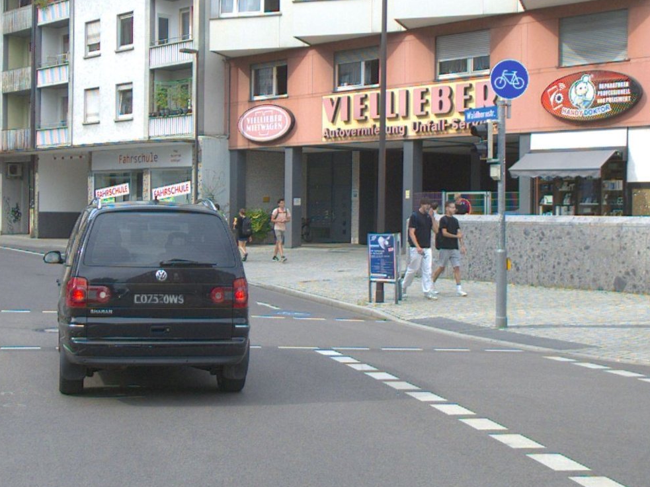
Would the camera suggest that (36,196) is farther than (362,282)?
Yes

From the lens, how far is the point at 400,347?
14.4m

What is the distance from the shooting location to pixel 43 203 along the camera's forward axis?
161 feet

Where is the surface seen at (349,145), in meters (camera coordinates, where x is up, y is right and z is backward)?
(3.36, 0.88, -38.75)

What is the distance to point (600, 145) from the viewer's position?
1192 inches

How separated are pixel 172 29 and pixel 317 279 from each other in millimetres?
20009

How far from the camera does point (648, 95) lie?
29.1 meters

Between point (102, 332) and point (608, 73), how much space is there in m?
23.5

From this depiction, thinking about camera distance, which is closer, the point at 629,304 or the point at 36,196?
the point at 629,304

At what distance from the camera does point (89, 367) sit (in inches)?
343

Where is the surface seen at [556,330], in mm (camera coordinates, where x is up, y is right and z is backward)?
(-1230, 3425, -16410)

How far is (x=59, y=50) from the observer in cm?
4967

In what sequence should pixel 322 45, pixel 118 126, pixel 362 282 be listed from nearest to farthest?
pixel 362 282, pixel 322 45, pixel 118 126

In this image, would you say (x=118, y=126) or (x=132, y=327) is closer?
(x=132, y=327)

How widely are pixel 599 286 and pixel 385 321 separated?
6.04 m

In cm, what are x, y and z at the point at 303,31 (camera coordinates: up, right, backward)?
(676, -71, -3565)

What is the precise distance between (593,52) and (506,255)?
9097 millimetres

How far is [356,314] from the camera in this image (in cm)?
1959

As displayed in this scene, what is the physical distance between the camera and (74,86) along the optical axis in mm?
46677

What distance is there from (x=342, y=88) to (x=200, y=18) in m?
6.98

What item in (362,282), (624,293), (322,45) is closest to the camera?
(624,293)

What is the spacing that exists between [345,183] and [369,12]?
38.9 ft

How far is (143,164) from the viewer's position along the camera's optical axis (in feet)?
141
